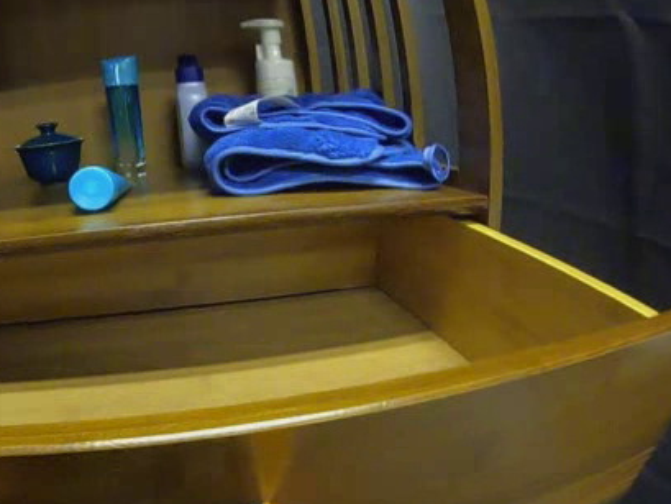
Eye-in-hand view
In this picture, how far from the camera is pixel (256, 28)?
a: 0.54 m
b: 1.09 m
a
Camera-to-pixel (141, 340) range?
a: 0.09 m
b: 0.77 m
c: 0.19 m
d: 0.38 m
d
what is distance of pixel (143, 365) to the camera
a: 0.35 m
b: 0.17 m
a
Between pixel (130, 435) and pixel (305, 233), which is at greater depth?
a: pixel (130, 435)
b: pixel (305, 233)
b
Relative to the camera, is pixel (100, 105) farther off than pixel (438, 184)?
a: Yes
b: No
a
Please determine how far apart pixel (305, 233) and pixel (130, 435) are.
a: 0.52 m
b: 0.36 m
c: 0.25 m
b
